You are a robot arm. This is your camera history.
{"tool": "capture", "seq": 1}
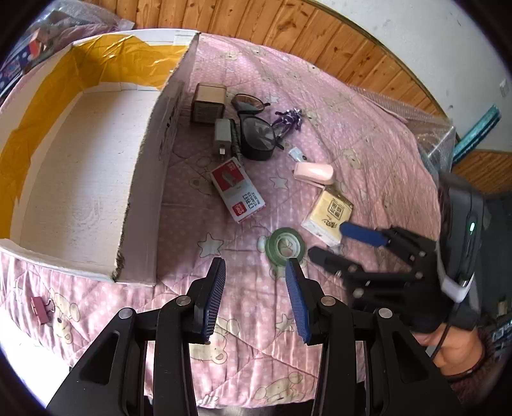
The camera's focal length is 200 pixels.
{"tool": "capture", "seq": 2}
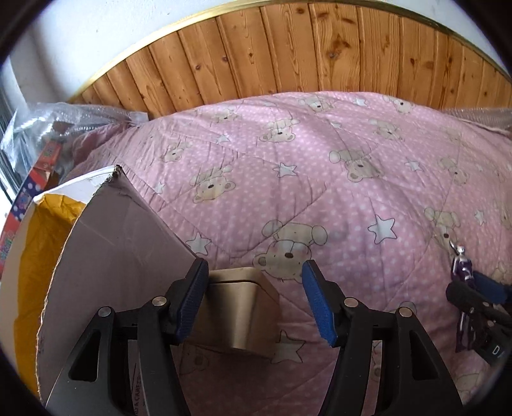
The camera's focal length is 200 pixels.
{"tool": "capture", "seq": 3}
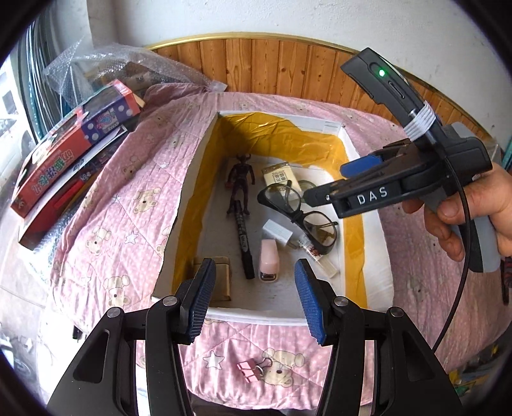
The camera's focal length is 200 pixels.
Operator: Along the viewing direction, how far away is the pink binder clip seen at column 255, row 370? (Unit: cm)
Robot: approx. 19.3 centimeters
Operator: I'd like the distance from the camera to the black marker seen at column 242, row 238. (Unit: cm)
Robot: approx. 29.3 centimeters
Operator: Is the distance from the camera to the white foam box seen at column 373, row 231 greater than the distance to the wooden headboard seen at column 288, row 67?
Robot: nope
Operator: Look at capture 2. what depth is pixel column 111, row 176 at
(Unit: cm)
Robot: approx. 7.9 centimeters
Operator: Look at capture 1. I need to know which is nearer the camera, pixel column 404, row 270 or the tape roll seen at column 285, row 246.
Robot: the tape roll seen at column 285, row 246
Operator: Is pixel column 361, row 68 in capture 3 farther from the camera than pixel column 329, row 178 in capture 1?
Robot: nope
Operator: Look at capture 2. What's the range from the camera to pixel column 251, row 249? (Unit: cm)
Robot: approx. 17.5 centimeters
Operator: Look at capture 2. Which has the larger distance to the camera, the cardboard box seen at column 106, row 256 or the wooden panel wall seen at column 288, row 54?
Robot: the wooden panel wall
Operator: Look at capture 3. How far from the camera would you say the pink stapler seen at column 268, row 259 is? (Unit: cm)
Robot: approx. 24.5 centimeters
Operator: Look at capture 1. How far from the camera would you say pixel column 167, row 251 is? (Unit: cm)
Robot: approx. 18.8 centimeters
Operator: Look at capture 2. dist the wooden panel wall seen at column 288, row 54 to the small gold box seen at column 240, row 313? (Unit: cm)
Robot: approx. 42.4 centimeters
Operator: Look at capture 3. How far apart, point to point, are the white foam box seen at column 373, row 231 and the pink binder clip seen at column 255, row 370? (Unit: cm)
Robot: approx. 22.6 centimeters
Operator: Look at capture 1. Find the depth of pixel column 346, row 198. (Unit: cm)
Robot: approx. 28.7 centimeters
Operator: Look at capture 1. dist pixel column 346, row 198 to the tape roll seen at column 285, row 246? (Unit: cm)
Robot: approx. 13.6 centimeters
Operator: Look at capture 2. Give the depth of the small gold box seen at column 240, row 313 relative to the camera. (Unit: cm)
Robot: approx. 10.0 centimeters
